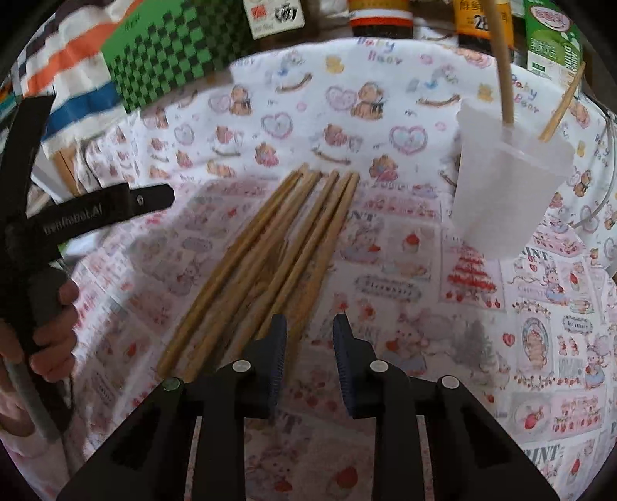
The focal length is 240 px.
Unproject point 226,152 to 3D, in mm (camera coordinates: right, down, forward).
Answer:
(-101, -132, 258)

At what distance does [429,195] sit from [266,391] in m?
0.215

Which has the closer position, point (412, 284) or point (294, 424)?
point (294, 424)

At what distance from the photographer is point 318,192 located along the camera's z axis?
22.8cm

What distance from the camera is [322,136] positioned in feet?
0.697

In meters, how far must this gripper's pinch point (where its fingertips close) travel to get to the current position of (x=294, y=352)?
0.019

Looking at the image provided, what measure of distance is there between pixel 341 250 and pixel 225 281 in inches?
3.56

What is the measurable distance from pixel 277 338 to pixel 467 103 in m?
0.180

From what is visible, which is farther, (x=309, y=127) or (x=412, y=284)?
(x=309, y=127)

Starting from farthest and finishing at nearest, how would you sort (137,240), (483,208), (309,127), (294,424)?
(137,240) → (309,127) → (483,208) → (294,424)

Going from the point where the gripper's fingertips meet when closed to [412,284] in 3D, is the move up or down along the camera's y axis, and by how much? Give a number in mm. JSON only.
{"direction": "up", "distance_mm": 20}

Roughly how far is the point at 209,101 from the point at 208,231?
148 mm

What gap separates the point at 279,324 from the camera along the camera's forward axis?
0.111 meters

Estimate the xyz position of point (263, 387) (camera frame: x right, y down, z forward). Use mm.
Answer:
(-15, 43, 71)

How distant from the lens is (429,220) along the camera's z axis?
0.182 m

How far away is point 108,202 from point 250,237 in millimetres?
120

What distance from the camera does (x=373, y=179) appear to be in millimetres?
232

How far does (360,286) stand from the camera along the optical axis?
0.498 feet

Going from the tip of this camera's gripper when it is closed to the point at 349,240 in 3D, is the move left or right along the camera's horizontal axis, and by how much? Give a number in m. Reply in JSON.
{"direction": "right", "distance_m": 0.031}

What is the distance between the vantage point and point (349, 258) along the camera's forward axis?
0.169m

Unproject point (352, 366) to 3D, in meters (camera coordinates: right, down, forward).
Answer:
(0.016, 0.039, 0.079)

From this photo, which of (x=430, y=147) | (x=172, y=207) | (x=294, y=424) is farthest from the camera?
(x=172, y=207)

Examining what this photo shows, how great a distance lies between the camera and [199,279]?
0.586 ft

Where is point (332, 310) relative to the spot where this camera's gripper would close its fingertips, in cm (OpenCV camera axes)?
(1.4, -0.5, 1.4)

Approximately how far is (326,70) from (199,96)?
0.146 metres

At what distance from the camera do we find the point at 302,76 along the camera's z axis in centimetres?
16.6
